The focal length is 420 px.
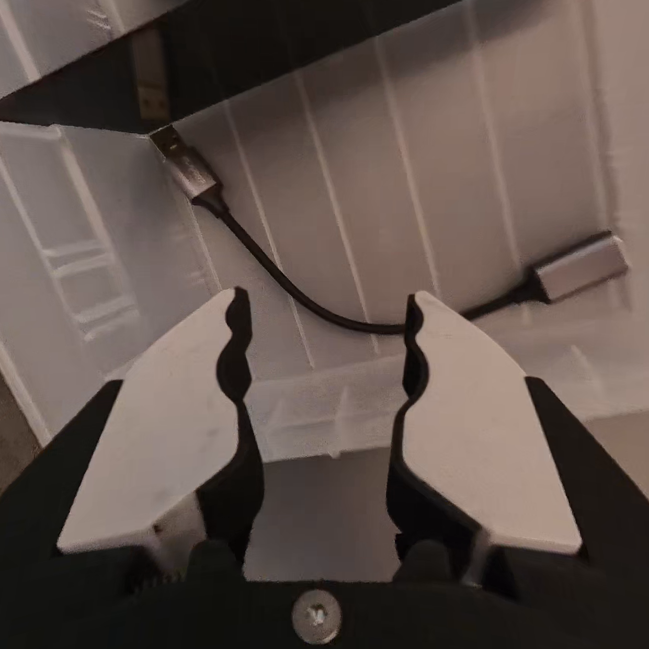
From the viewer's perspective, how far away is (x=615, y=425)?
0.194 m

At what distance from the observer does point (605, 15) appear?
14.8cm

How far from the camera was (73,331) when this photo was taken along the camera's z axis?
0.476 feet

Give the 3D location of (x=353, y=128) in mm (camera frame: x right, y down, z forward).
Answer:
(12, -83, 178)

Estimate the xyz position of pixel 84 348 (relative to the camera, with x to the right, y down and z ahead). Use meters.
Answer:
(-0.084, 0.008, 0.147)

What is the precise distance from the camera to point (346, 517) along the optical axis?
0.246 metres

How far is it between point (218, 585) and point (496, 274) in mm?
167

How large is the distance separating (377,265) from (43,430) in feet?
0.461

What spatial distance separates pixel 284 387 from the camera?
21.8cm

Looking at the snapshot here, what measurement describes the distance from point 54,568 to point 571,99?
0.202 m

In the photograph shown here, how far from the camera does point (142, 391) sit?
8.8 centimetres

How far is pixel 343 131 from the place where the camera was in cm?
17.9

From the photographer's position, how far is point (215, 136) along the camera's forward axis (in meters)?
0.191

